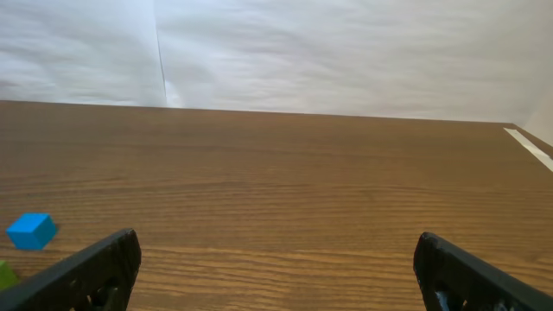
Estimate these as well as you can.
Query: Could you tell me how far to the left or right the blue cube is from the fingers?
1: left 0.253 meters 2: right 0.253 meters
Result: 1: left 0.253 meters
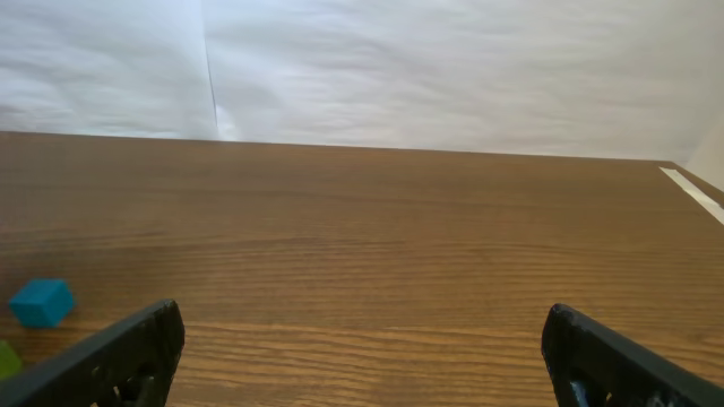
Query: Could you tell me how far to the left or right the blue cube is from the fingers?
1: right 0.253 meters 2: left 0.253 meters
Result: 2: left 0.253 meters
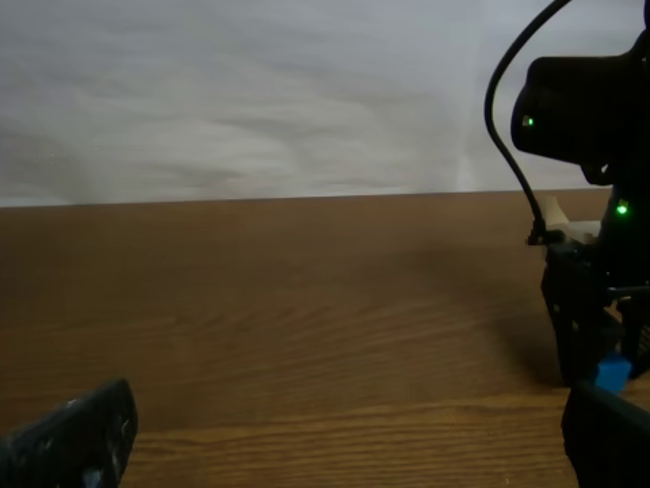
Query: Could you tell me how far to the left or right the blue cube at [612, 373] is from the fingers?
1: left 0.177 meters 2: right 0.177 meters
Result: 2: right 0.177 meters
